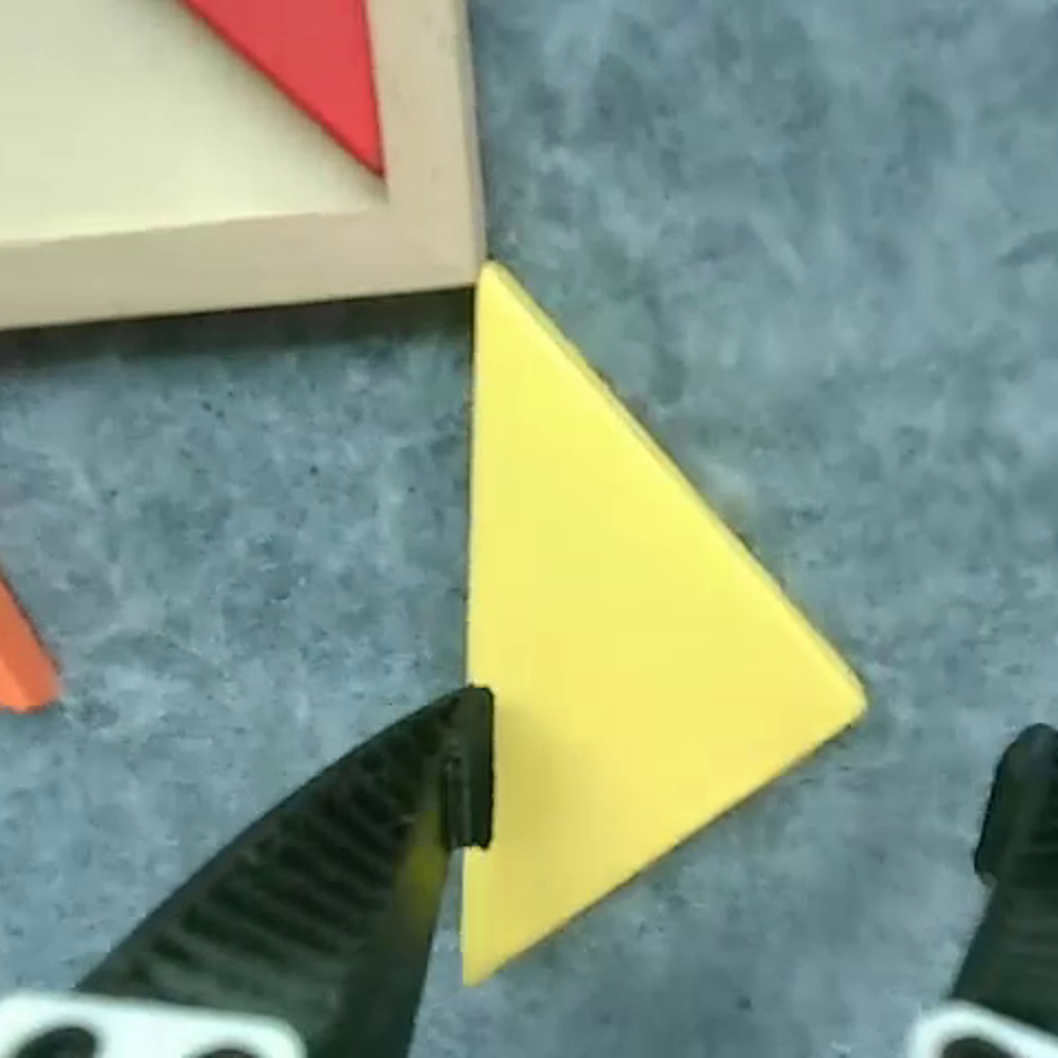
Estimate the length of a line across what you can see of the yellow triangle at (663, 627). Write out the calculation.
Actual size ≈ 4.0 cm
Endpoints: (470, 623), (814, 631)
Apparent size = √((814 - 470)² + (631 - 623)²) = 344 px
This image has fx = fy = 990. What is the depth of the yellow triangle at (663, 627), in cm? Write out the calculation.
Depth = focal length · actual size / apparent size = 990 · 4.0 / 344 = 11.5 cm
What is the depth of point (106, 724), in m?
0.14
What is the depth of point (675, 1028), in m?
0.14
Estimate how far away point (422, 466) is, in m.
0.13
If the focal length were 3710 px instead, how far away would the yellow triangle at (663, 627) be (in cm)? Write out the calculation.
Depth = focal length · actual size / apparent size = 3710 · 4.0 / 344 = 43.1 cm
